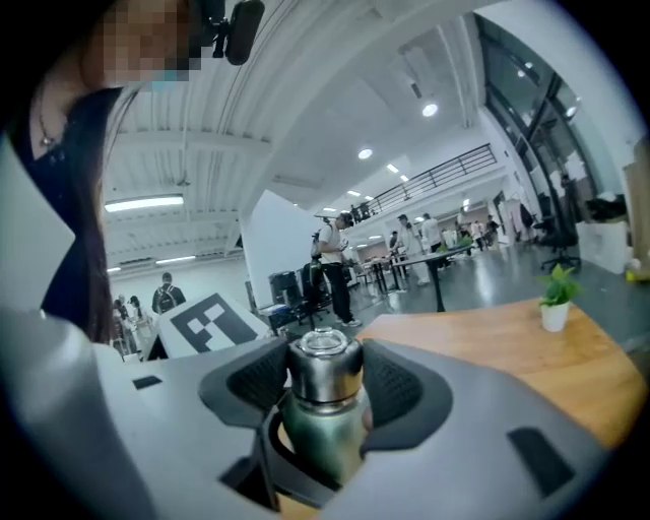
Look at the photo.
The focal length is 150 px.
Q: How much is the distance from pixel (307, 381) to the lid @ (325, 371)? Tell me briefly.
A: The straight-line distance between pixel (307, 381) and the lid @ (325, 371) is 1.4 centimeters.
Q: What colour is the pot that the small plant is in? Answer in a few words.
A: White
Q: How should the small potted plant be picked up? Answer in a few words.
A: Gently by the pot, keeping it upright
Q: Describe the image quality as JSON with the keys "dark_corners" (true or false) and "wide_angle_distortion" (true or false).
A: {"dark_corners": true, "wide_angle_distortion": true}
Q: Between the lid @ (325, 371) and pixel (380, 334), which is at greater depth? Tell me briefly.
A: Of the lid @ (325, 371) and pixel (380, 334), the one sitting further away is pixel (380, 334).
